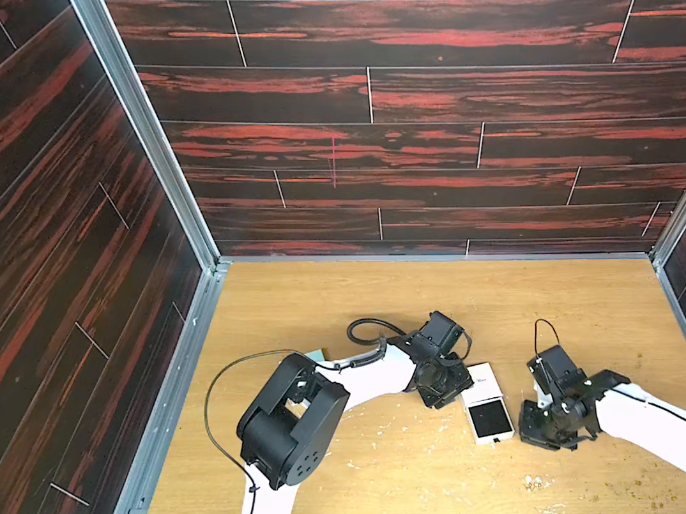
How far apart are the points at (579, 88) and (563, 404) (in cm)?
60.5
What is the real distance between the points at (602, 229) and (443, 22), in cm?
64.7
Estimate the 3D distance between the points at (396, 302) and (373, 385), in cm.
52.6
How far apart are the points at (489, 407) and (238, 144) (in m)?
0.757
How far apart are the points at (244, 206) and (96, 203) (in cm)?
34.2
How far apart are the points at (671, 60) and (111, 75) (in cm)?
102.7
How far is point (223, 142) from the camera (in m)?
0.986
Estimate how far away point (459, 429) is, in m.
0.931
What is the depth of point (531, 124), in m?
0.950
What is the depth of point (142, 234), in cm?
96.3
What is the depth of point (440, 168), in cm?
102.4
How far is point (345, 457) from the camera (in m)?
0.899
